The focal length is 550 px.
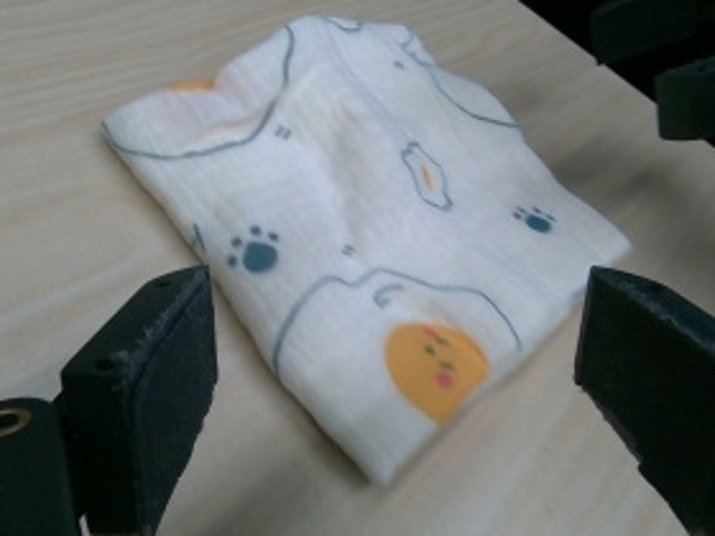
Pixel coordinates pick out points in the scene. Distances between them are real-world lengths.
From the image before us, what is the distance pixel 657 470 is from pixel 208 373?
7.0cm

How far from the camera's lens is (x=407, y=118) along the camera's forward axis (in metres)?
0.217

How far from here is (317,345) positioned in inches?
5.83

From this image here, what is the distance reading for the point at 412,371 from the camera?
154mm

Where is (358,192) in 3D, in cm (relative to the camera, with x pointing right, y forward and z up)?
(0.0, 18.5, 2.5)

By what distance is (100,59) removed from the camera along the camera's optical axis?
0.207 meters

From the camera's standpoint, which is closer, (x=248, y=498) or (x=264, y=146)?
(x=248, y=498)

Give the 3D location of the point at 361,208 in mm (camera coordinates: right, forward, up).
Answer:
(1, 183, 20)

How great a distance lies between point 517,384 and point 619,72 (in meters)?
0.299

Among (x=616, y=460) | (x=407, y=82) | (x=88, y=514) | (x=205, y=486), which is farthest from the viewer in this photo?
(x=407, y=82)

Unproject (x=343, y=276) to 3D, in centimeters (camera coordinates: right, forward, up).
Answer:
(-0.4, 16.5, -0.3)

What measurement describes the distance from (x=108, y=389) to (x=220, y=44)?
210 millimetres

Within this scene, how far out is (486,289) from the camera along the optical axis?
0.597ft

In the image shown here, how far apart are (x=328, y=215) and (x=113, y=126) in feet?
0.245

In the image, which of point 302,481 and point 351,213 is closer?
point 302,481

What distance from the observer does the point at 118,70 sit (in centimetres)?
20.7

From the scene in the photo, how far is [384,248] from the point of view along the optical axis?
0.179 metres

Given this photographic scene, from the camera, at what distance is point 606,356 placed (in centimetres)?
9.1

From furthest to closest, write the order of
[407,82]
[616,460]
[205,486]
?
[407,82] → [616,460] → [205,486]

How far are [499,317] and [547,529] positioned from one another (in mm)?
62

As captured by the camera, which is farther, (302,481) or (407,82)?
(407,82)

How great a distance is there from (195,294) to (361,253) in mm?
92

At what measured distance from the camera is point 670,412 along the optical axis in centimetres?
7.7
